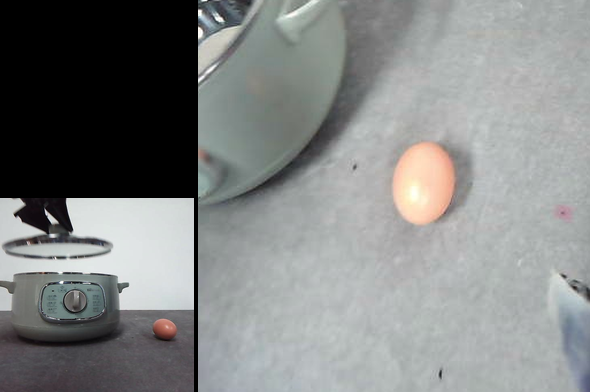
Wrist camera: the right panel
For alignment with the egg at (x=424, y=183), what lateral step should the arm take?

1.1 inches to the right

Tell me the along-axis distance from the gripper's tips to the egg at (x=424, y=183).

8.1 inches

